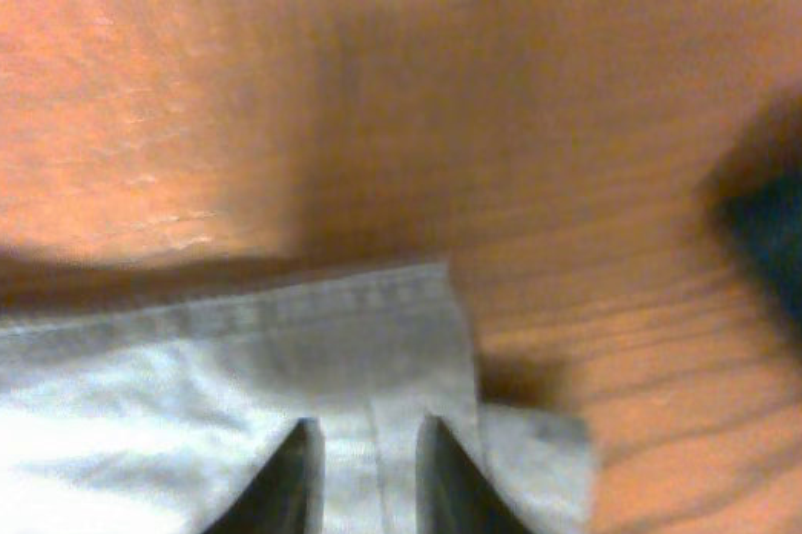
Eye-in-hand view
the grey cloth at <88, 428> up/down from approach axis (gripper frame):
down 2.0 centimetres
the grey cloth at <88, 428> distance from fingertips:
8.3 centimetres
